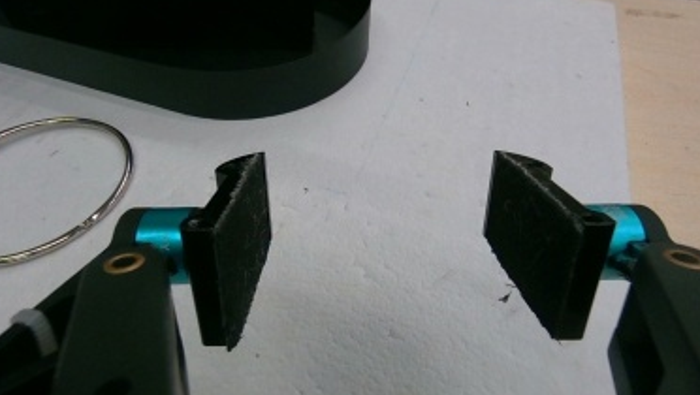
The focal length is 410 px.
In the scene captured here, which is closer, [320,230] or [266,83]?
[320,230]

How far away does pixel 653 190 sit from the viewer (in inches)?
8.08

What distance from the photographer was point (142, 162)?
0.646 ft

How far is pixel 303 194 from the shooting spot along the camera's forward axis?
0.605 feet

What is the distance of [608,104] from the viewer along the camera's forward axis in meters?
0.23

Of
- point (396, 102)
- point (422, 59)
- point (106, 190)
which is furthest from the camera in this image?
point (422, 59)

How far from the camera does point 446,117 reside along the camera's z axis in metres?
0.22

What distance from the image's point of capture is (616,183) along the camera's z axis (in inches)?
7.51

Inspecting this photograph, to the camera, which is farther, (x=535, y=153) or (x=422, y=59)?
(x=422, y=59)

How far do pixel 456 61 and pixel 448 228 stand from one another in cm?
13.0

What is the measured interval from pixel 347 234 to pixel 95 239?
0.344 feet

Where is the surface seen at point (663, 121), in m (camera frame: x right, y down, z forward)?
(0.189, -0.046, 0.247)

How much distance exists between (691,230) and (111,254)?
0.23m

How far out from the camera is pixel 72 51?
0.706 feet

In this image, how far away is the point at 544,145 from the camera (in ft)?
0.68

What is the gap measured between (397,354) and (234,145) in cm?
12.8

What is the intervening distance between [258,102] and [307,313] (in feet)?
0.38

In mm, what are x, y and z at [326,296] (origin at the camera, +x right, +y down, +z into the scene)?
(-9, 37, 153)

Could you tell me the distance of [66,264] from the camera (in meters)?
0.16

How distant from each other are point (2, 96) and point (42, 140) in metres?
0.05

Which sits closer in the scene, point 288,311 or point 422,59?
point 288,311

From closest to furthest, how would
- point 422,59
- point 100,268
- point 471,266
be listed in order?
point 100,268
point 471,266
point 422,59

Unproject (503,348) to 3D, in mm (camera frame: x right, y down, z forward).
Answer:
(53, 52, 140)
